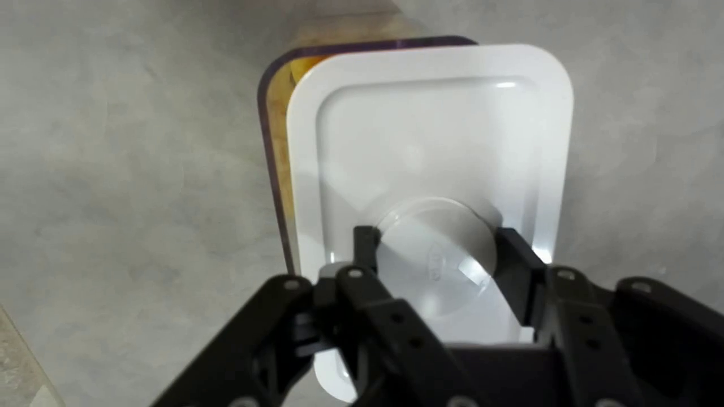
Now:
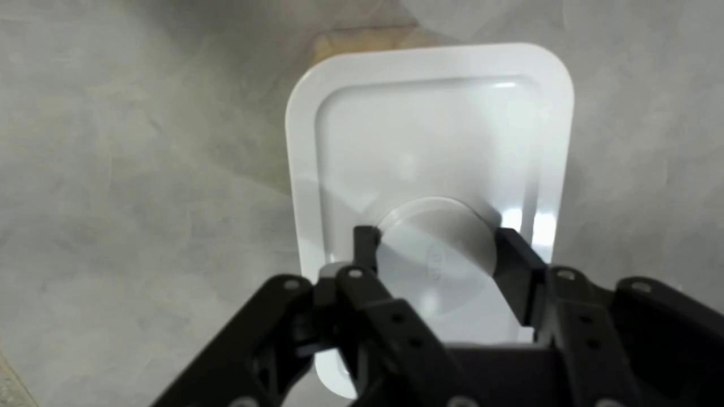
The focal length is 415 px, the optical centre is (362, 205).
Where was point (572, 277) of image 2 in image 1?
on the gripper
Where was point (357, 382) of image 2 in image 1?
on the gripper
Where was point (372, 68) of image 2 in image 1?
moved
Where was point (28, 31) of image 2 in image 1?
out of view
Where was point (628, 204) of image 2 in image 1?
[620, 200]
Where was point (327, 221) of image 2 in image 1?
moved
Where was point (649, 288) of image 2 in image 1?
on the gripper
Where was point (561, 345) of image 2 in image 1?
on the gripper
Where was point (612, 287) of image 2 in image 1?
on the gripper
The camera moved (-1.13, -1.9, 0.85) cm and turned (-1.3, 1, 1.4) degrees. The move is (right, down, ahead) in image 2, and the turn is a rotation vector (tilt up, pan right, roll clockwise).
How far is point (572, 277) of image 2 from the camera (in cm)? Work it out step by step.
Match in image 1: it moves with the camera, so can't triangulate
Depth by eye ≈ 12.2 cm
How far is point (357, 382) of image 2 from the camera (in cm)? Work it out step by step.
Match in image 1: it moves with the camera, so can't triangulate
Depth by eye ≈ 11.0 cm
